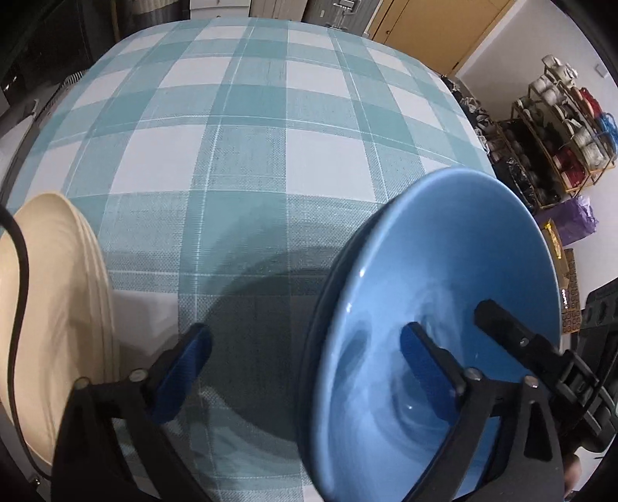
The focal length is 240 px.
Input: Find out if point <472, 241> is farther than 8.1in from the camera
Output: no
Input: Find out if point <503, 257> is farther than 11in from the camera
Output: no
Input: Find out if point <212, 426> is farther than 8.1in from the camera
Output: no
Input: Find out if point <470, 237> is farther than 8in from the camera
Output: no
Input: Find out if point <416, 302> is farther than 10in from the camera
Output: no
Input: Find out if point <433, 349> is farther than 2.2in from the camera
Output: yes
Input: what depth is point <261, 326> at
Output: 5.7in
